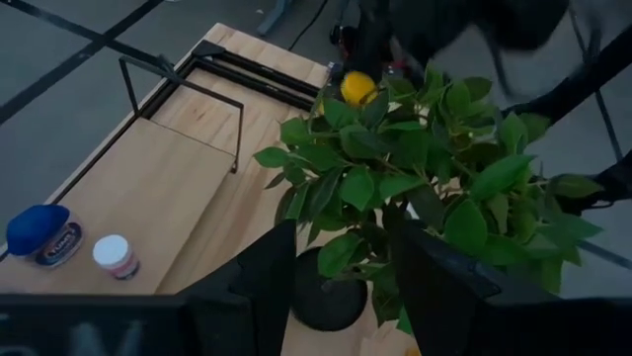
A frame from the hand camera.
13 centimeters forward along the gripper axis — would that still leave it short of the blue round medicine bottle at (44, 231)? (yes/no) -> Yes.
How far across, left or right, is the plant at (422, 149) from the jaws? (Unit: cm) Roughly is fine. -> 6 centimeters to the right, more or less.
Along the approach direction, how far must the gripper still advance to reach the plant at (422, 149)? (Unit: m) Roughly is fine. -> I'd say 0.12 meters.
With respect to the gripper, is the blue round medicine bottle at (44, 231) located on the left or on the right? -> Easy: left.
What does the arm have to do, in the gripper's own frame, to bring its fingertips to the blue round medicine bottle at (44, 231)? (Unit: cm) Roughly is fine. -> It's 34 centimeters to the left, 13 centimeters down and 24 centimeters forward.
